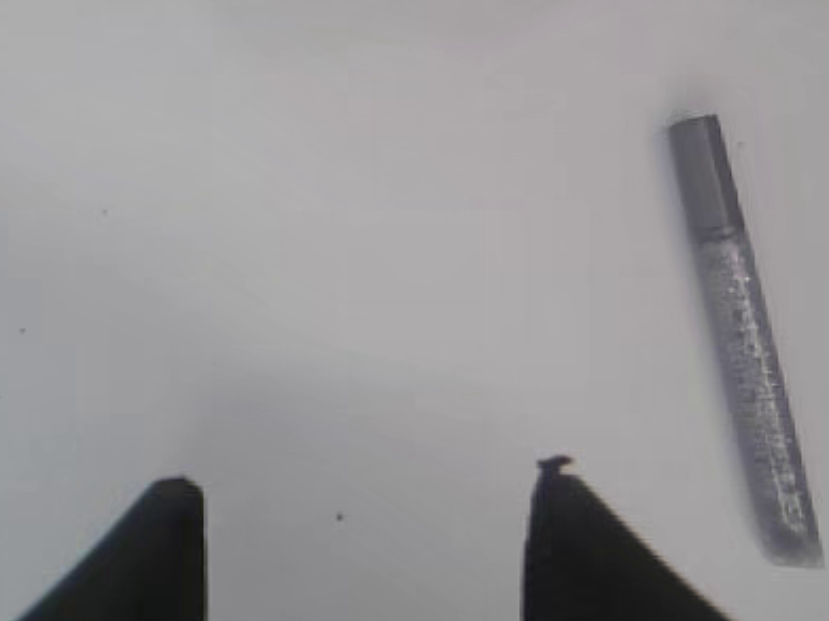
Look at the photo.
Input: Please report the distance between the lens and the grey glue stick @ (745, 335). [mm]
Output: 281 millimeters or so.
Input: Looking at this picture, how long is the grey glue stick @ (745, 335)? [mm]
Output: About 126 millimeters, I think.
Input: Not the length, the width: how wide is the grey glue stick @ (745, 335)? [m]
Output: 0.015 meters or so.
